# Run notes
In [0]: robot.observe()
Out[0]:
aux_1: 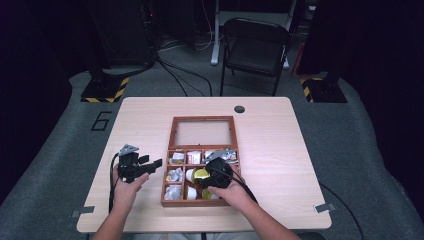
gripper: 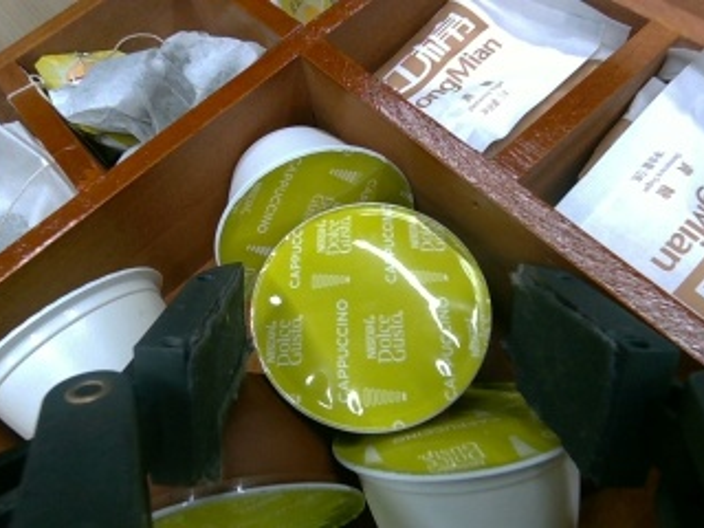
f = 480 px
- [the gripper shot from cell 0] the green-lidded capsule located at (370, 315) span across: 4.6 cm
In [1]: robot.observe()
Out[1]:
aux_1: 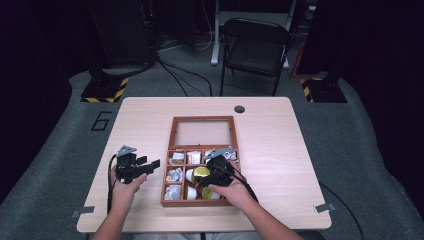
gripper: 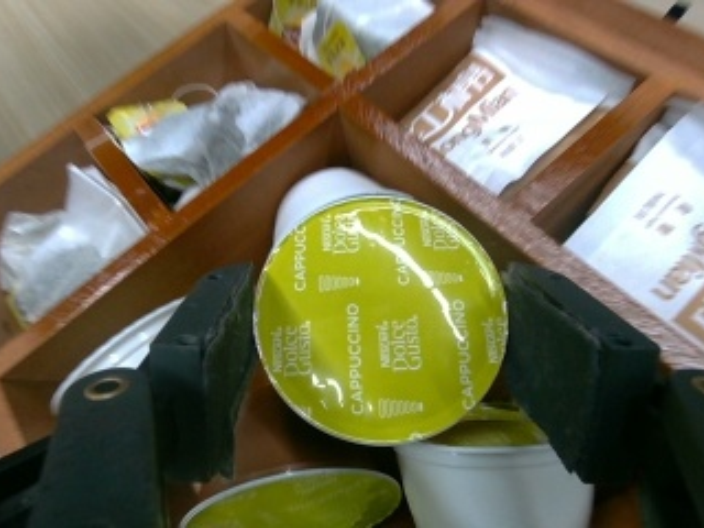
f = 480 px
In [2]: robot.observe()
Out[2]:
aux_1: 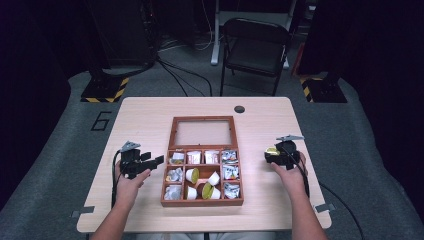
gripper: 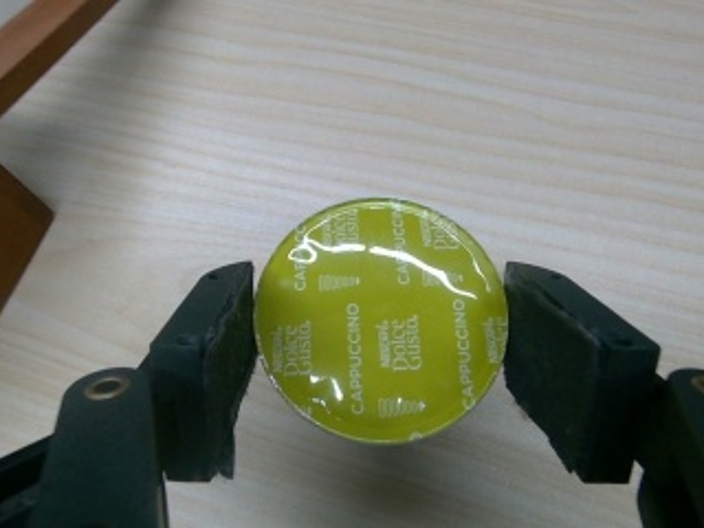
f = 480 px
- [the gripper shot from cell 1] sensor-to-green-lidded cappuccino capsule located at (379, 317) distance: 8.8 cm
